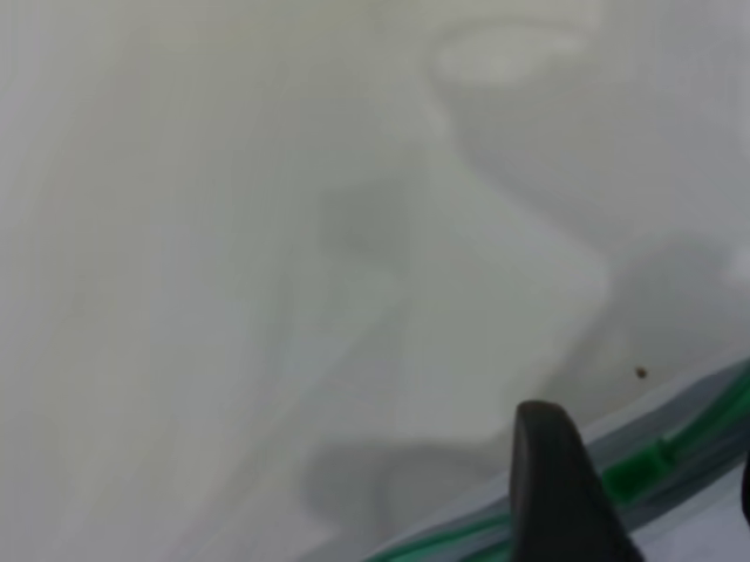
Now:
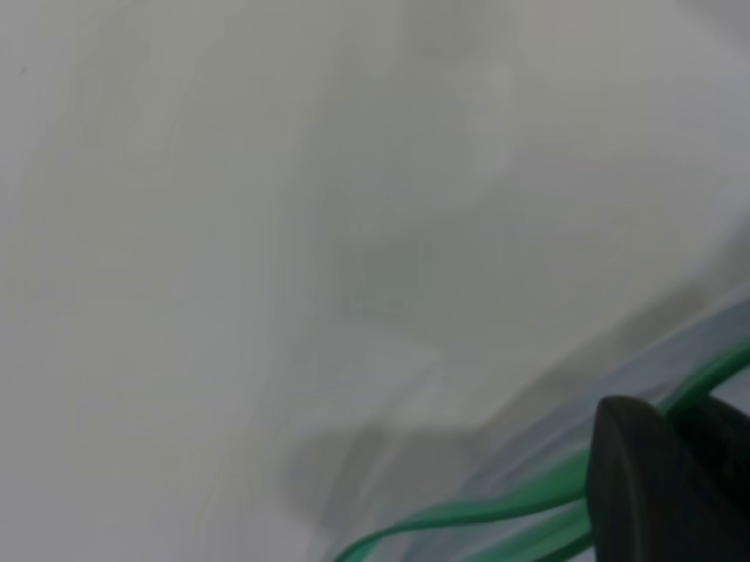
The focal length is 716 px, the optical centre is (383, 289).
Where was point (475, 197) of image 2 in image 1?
[334, 373]
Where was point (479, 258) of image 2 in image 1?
[343, 424]
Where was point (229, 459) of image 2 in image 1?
out of view
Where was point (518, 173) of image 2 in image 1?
[366, 349]
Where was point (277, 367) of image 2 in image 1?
[185, 542]
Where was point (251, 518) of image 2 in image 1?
out of view
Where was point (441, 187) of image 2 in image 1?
[305, 369]
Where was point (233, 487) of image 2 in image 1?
out of view
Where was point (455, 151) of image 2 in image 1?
[313, 337]
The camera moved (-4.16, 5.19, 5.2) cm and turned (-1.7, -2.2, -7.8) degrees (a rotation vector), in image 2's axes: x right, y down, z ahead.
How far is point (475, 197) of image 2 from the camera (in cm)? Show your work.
Match in image 1: (334, 373)
Lens distortion: small
Without the rotation = (334, 373) rotated by (1.7, 2.2, 7.8) degrees = (352, 346)
Disparity in y = 346 - 197 = 149 px
Pixels from centre = 346 - 289 = 57 px
Depth = (focal length * move down - pixels from centre * move ahead) / disparity = (716 * 5.19 - 57 * 5.2) / 149 = (3716.04 - 296.4) / 149 = 3419.64 / 149 = 23.0 cm
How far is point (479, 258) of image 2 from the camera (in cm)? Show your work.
Match in image 1: (343, 424)
Lens distortion: small
Without the rotation = (343, 424) rotated by (1.7, 2.2, 7.8) degrees = (354, 397)
Disparity in y = 397 - 258 = 139 px
Pixels from centre = 397 - 289 = 108 px
Depth = (focal length * move down - pixels from centre * move ahead) / disparity = (716 * 5.19 - 108 * 5.2) / 139 = (3716.04 - 561.6) / 139 = 3154.44 / 139 = 22.7 cm
